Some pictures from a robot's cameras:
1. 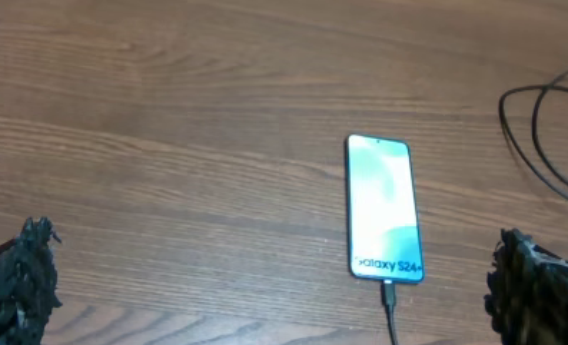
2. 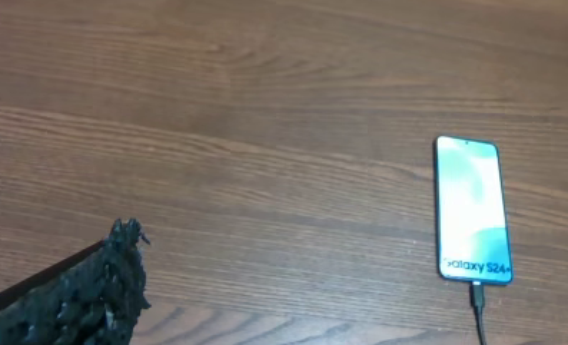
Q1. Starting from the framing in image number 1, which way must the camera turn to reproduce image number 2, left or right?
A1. left

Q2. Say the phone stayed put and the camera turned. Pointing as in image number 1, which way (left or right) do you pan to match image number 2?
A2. left

